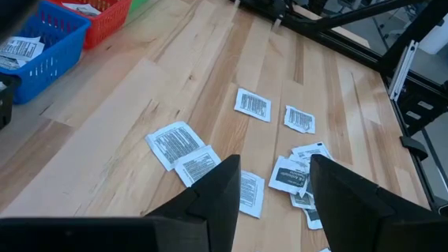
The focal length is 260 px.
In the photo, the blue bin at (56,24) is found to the left of the gripper.
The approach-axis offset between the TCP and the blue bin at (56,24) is 21.9 cm.
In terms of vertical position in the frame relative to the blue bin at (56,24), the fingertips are further down.
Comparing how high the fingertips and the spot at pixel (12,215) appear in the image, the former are higher.
